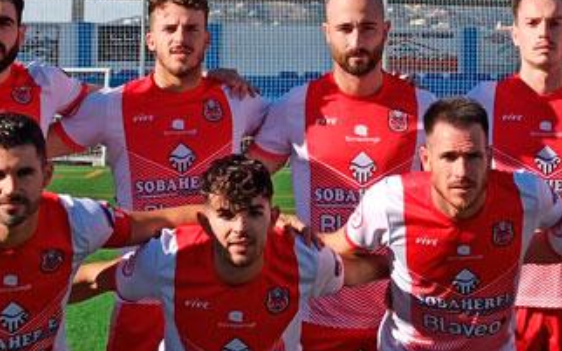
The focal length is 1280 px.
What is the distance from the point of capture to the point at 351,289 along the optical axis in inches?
165

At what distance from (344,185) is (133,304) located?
81 centimetres

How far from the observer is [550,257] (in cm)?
386

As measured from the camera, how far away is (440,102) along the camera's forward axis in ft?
12.5

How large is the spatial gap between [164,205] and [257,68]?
581 inches

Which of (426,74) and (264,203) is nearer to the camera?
(264,203)

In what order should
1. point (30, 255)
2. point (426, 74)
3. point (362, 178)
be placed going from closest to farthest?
1. point (30, 255)
2. point (362, 178)
3. point (426, 74)

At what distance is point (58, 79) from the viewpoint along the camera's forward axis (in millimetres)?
4478

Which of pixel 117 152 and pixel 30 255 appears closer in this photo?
pixel 30 255

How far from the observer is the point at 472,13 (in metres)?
19.4

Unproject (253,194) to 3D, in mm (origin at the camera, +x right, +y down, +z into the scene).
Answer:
(-74, 53, 3506)

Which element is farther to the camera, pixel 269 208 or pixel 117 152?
pixel 117 152

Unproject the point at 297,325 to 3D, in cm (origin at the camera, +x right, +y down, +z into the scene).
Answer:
(5, 44, 376)

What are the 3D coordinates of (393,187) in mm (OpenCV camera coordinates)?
(342, 37, 3882)

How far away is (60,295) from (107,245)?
205 millimetres

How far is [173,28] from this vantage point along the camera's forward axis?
425cm

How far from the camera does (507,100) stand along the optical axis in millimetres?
4422

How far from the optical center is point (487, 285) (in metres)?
3.76

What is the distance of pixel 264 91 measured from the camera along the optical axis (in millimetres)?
18779

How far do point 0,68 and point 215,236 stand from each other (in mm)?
1053

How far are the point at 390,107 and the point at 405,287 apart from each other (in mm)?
758

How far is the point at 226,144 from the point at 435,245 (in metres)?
0.97

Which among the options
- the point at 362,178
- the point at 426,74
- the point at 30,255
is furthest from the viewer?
the point at 426,74
